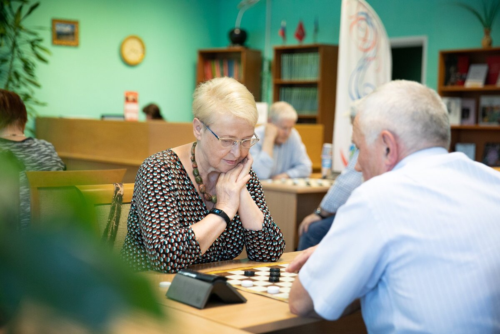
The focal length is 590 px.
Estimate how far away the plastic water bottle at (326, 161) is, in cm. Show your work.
Opposite edges: (327, 143), (326, 178)
Physical size ≈ 30.4 cm
Size in pixels = √((327 - 326)² + (178 - 143)²) = 35 px
Depth = focal length · physical size / size in pixels = 590 · 30.4 / 35 = 512.5 cm
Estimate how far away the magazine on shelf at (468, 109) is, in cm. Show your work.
Opposite edges: (468, 98), (468, 125)
Physical size ≈ 29.5 cm
Size in pixels = 125 - 98 = 27 px
Depth = focal length · physical size / size in pixels = 590 · 29.5 / 27 = 644.6 cm
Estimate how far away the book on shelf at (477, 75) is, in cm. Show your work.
Opposite edges: (464, 86), (487, 64)
Physical size ≈ 33.6 cm
Size in pixels = √((487 - 464)² + (86 - 64)²) = 32 px
Depth = focal length · physical size / size in pixels = 590 · 33.6 / 32 = 619.5 cm
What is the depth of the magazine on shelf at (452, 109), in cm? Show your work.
Opposite edges: (451, 97), (451, 125)
Physical size ≈ 30.7 cm
Size in pixels = 125 - 97 = 28 px
Depth = focal length · physical size / size in pixels = 590 · 30.7 / 28 = 646.9 cm
